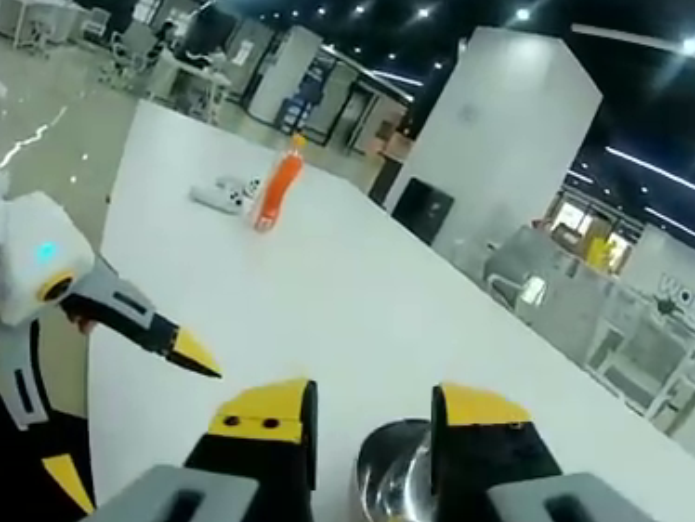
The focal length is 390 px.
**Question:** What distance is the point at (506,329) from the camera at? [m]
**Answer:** 1.059 m.

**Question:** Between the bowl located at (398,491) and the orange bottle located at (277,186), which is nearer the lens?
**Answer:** The bowl.

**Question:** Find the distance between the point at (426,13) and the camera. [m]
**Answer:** 3.719 m.

